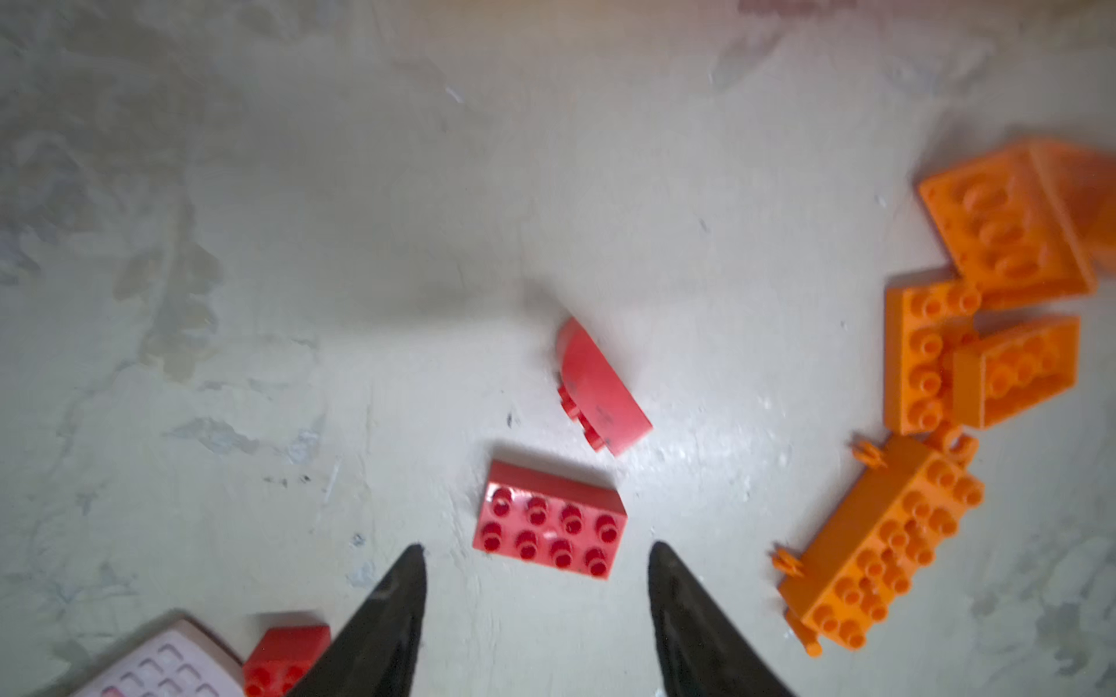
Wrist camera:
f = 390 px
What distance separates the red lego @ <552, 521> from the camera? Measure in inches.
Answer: Roughly 6.8 in.
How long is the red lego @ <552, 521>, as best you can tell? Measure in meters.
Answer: It comes to about 0.063 m.
